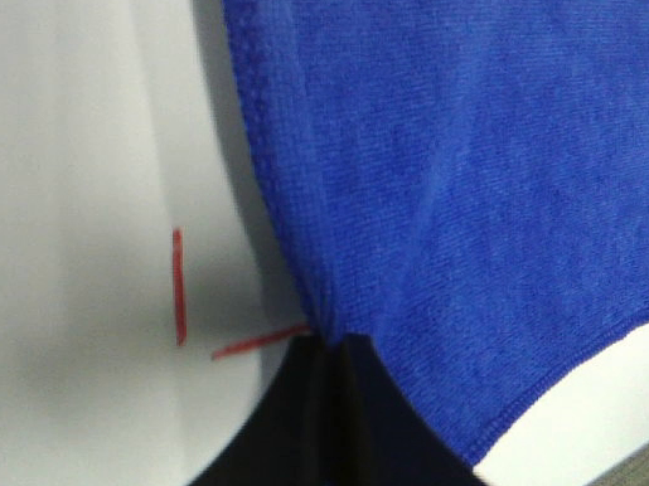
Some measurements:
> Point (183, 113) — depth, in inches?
Depth: 4.7in.
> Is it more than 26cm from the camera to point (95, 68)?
nope
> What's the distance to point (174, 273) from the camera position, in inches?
That's 4.9in.
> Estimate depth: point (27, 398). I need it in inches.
Around 4.4in.
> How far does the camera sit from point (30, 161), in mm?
I'd estimate 105mm.
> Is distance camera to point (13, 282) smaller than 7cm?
nope
